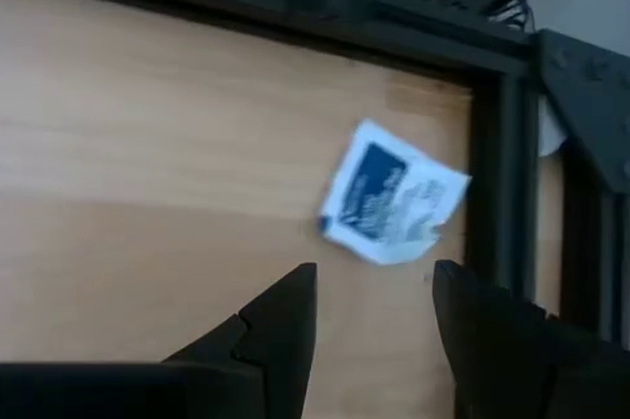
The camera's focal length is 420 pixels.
### Drawing a vertical divider line midway between the white-and-blue packet near 390,210 and the black frame rail near 506,217, which side of it is the white-and-blue packet near 390,210 on, left or right?
Left.

### If a hook dragged the black frame rail near 506,217 horizontally until it reached the nearer side edge of the picture, would it move right or left?
Right.

